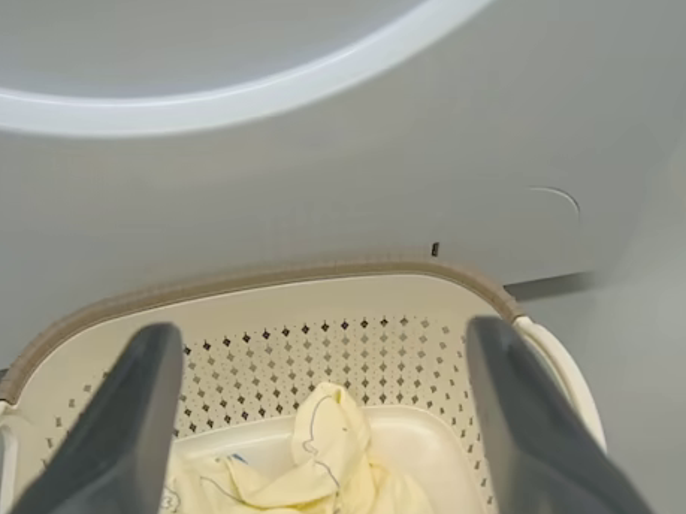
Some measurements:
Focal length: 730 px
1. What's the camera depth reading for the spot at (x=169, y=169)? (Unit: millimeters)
358 mm.
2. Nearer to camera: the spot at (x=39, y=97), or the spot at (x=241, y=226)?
The spot at (x=39, y=97).
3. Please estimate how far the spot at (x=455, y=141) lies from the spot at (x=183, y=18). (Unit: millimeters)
151 mm.
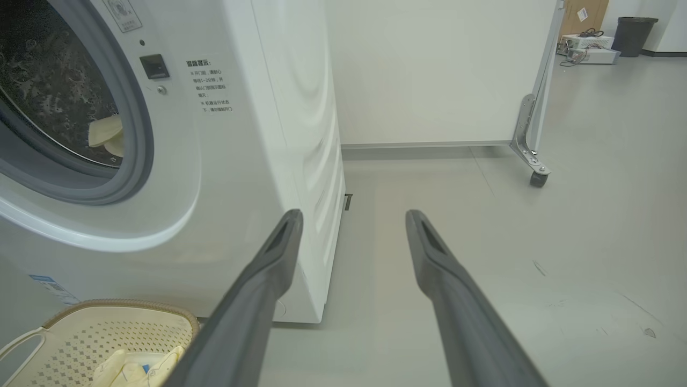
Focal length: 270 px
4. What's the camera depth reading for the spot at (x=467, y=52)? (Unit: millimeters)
748 mm.
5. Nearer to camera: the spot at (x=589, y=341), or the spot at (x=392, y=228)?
The spot at (x=589, y=341).
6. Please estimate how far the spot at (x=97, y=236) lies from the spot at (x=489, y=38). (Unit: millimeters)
1000 mm.
